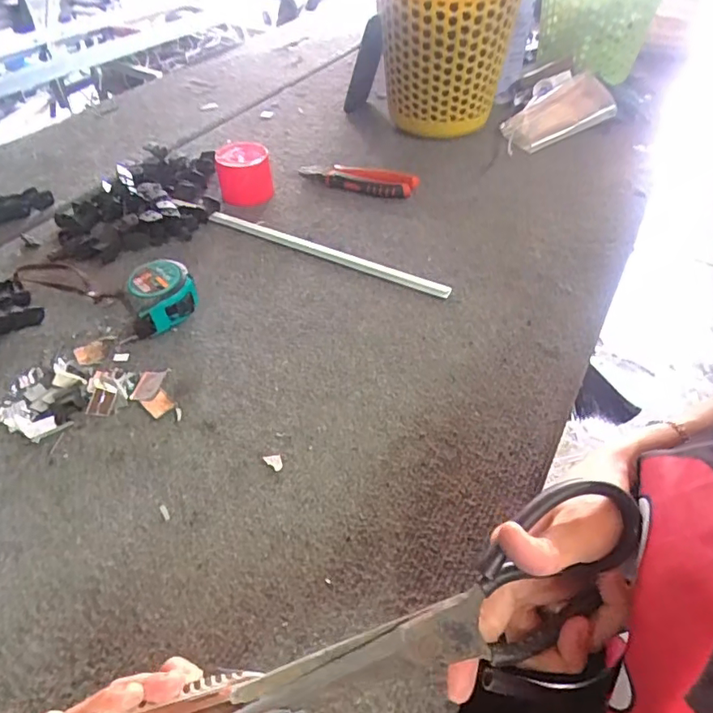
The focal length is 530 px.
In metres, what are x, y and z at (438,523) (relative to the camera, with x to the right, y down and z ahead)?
(0.056, 0.114, 0.361)

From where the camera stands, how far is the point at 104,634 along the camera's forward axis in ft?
1.03

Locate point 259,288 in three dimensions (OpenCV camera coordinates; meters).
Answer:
(-0.097, -0.068, 0.531)

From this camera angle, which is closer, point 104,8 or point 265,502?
point 265,502

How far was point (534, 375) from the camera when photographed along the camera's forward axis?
0.45m

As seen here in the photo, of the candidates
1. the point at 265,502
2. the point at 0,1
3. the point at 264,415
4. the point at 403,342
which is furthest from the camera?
the point at 0,1

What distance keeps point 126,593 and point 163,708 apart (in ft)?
0.37

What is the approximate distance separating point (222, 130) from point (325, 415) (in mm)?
516

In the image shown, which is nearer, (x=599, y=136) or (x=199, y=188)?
(x=199, y=188)

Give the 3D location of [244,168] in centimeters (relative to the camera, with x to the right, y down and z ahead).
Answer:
(-13.2, -22.1, 62.5)

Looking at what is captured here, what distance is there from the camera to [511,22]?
2.239ft

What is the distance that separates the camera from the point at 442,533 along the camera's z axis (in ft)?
1.17

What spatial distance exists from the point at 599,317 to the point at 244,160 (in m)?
0.42

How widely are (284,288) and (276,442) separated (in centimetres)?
18.6

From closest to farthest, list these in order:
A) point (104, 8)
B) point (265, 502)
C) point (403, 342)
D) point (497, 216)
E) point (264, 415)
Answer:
point (265, 502) → point (264, 415) → point (403, 342) → point (497, 216) → point (104, 8)

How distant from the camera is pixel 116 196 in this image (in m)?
0.59

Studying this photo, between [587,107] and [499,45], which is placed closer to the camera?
[499,45]

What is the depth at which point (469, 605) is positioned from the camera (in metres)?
0.25

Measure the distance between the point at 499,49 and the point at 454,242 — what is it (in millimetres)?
305

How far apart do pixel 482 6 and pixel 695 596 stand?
2.139 feet

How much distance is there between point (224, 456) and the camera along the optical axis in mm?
401

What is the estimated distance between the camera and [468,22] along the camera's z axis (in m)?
0.63

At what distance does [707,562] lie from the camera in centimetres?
21.4
